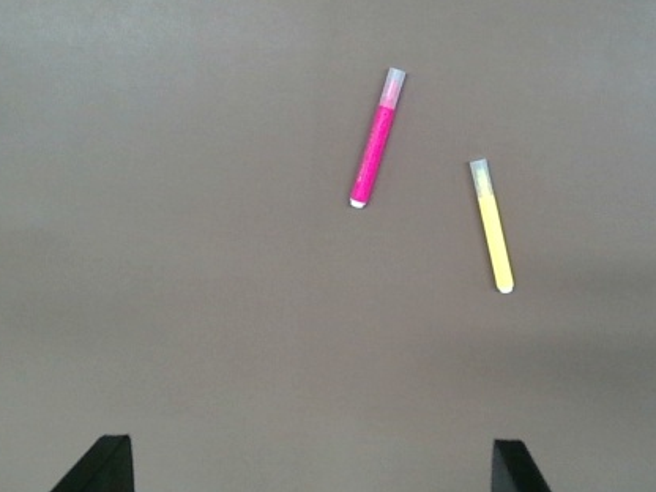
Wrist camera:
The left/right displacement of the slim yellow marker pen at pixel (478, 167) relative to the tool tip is 12.8 cm to the right.
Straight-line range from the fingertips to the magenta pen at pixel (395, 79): 44.9 cm.
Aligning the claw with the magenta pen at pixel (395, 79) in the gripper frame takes 4.8 cm to the right and 15.3 cm up.
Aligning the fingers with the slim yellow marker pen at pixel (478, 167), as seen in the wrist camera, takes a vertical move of 7.2 cm up.
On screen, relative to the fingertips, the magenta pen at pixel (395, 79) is higher.
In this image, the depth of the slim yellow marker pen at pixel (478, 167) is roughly 57.7 cm.
